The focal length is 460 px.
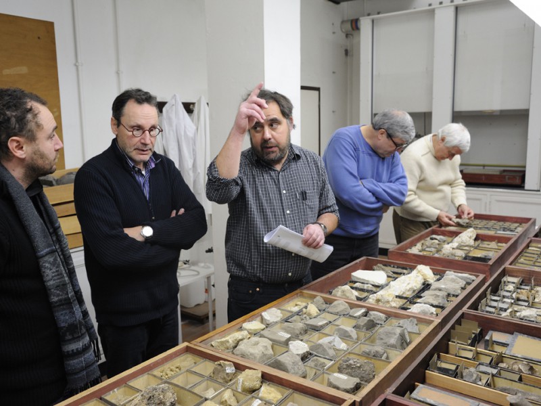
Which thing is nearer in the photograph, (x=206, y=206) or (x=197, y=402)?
(x=197, y=402)

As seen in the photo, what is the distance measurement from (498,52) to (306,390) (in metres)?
5.08

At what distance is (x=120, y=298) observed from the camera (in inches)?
74.6

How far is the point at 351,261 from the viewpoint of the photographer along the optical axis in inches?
111

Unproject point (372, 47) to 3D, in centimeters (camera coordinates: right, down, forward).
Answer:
(134, -203, 597)

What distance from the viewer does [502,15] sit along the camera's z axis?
199 inches

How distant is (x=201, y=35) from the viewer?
15.3 ft

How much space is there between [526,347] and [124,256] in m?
1.48

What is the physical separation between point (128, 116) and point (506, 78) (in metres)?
4.66

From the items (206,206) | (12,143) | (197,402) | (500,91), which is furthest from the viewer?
(500,91)

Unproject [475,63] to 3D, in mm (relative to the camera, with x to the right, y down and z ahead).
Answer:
(2363, -1613, 5281)

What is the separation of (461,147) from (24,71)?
3164mm

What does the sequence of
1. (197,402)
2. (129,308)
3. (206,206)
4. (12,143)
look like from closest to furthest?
(197,402) → (12,143) → (129,308) → (206,206)

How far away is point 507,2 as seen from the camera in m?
4.98

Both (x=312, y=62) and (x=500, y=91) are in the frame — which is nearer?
(x=500, y=91)

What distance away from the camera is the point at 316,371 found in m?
1.39

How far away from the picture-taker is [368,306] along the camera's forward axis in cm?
183

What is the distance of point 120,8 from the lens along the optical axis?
3877mm

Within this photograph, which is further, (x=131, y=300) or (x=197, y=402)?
(x=131, y=300)

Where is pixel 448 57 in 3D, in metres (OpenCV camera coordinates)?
(2.10, -1.71, 5.38)

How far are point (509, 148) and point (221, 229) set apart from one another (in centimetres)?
430

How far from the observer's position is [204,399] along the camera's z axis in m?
1.23

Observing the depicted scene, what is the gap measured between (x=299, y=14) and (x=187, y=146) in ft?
5.31
